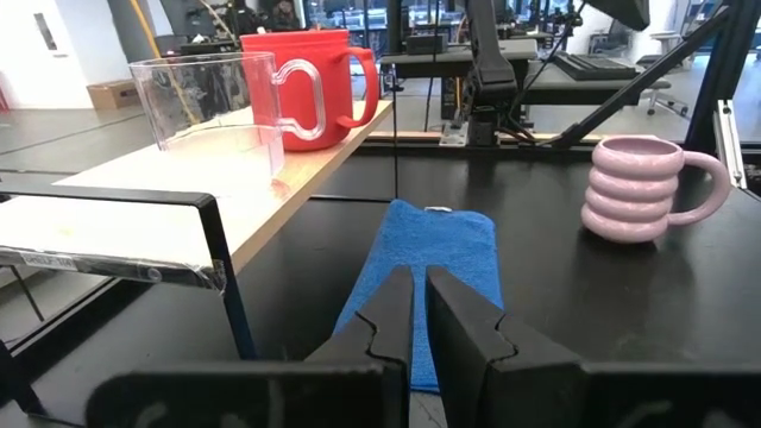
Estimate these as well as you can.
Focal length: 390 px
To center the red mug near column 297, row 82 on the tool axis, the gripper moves 6.1 centimeters to the left and 5.3 centimeters up.
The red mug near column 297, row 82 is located 16.3 centimeters from the end effector's fingertips.
